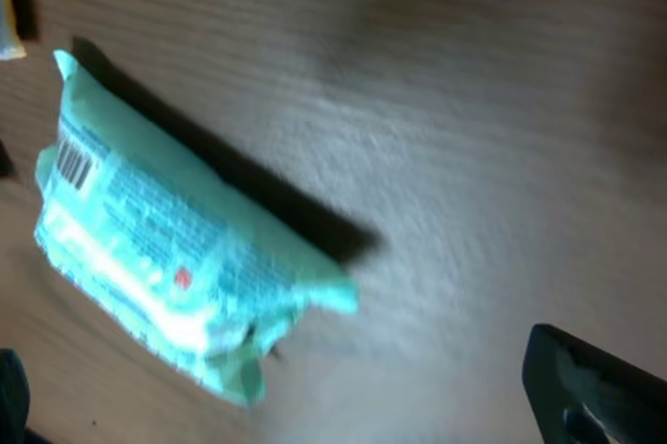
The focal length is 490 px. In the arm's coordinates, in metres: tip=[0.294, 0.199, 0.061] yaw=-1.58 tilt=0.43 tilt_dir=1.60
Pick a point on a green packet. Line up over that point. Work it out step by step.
Green packet: pixel (200, 273)
Where the gripper would land: (360, 221)
Error right in the image ~ -0.039 m
Error up in the image ~ -0.011 m
Image right, in the arm's axes = (cos(yaw), sin(yaw)) = (cos(-1.58), sin(-1.58)) = (-0.009, -1.000)
Image up, in the arm's axes = (-sin(yaw), cos(yaw)) = (1.000, -0.009)
Move = error right * image right + error up * image up = -0.039 * (-0.009, -1.000) + (-0.011) * (1.000, -0.009) = (-0.011, 0.039) m
Target = tip + move = (0.294, 0.199) + (-0.011, 0.039) = (0.283, 0.238) m
Distance to move = sqrt((-0.011)**2 + 0.039**2) = 0.041 m
Lined up before the move (within 0.02 m)? 0.041 >= 0.02, so no
